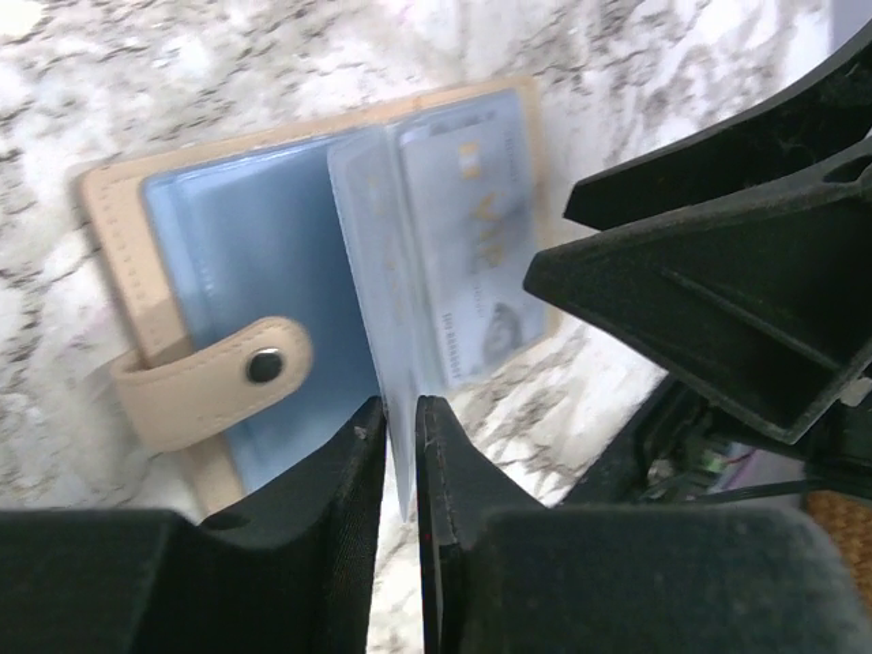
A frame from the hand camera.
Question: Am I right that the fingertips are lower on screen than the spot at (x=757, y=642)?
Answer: No.

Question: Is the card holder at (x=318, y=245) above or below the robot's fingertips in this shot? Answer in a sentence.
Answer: The card holder at (x=318, y=245) appears above the robot's fingertips in the shot.

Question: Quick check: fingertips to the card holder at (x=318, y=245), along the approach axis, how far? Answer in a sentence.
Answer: Depth-wise, along the approach, the card holder at (x=318, y=245) lies in front of the fingers by 46 millimetres.

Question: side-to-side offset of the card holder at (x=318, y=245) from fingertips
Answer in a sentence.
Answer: The lateral offset of the card holder at (x=318, y=245) from the gripper fingertips is 24 millimetres left.

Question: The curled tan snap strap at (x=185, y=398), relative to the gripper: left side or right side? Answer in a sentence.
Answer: To line up with the curled tan snap strap at (x=185, y=398), the gripper must shift left.

